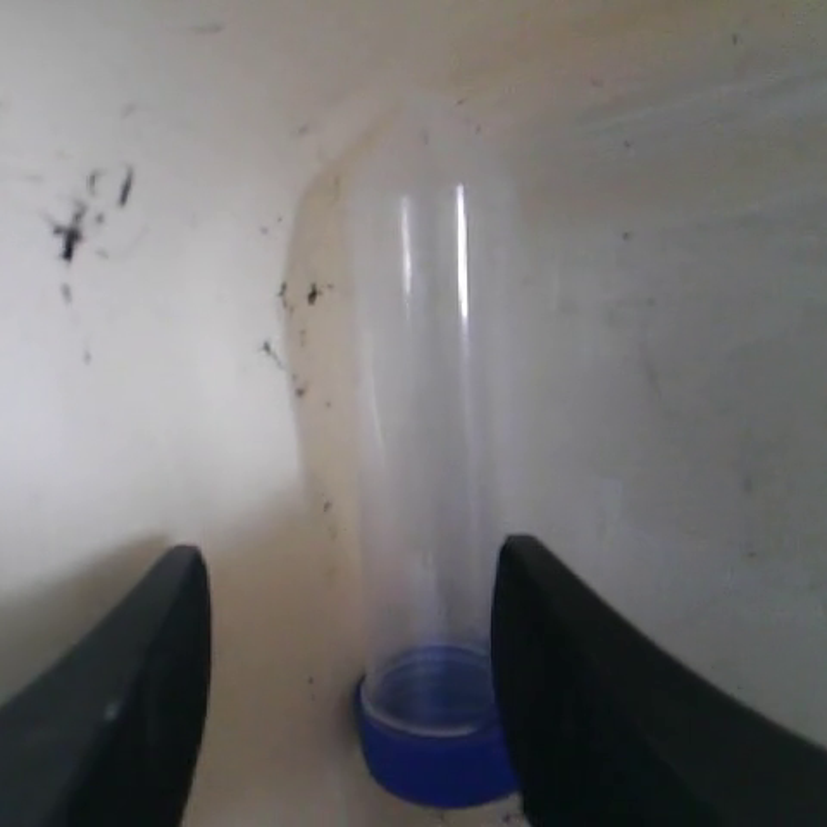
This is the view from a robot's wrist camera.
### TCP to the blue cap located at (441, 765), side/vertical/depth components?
1.6 cm to the right, 3.7 cm down, 0.8 cm forward

